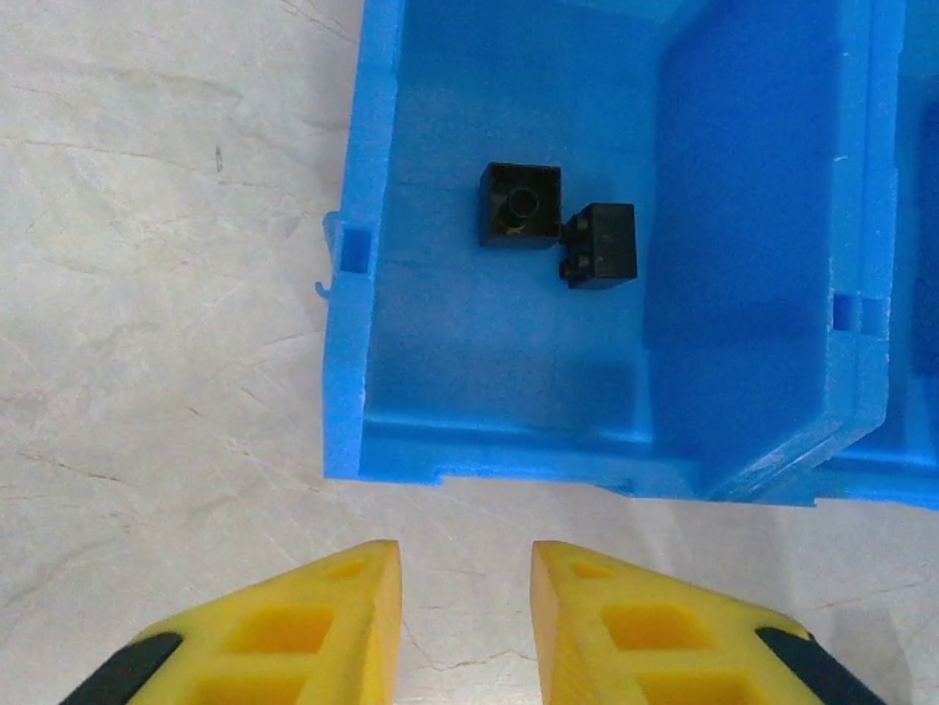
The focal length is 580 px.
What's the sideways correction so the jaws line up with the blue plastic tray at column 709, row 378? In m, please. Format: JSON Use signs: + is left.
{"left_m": -0.094}

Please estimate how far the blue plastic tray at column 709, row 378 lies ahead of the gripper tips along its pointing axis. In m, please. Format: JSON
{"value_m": 0.125}

